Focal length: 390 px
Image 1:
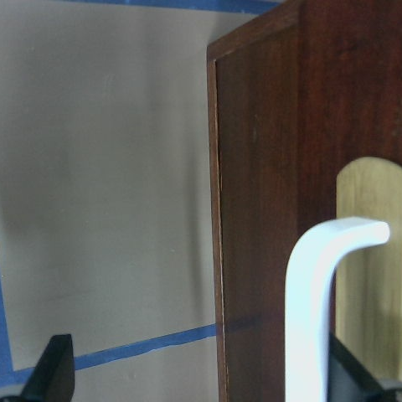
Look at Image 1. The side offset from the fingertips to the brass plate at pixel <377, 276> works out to 7cm right.
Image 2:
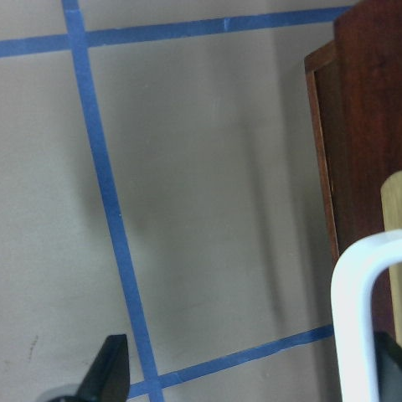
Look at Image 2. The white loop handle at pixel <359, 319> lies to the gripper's right.
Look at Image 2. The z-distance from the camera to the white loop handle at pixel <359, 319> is 14cm.
